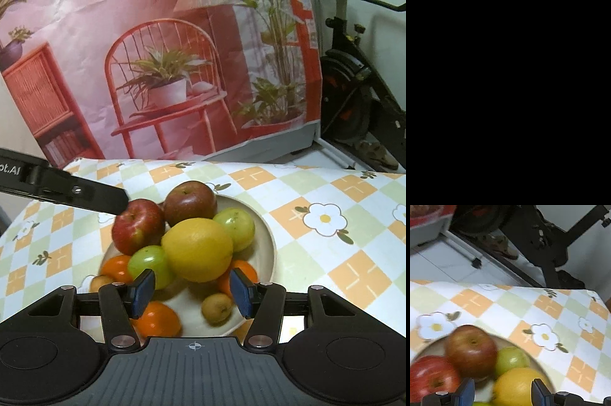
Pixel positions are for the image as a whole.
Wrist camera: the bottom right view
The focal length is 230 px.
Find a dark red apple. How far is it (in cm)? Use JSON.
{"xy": [471, 351], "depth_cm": 24.4}
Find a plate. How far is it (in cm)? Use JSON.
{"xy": [433, 346], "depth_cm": 26.6}
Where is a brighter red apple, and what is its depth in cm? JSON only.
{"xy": [427, 376], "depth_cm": 20.4}
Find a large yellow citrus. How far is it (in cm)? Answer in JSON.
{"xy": [516, 391], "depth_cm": 22.1}
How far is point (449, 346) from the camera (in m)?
0.25
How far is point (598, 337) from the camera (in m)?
0.45
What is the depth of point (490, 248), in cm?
134.1
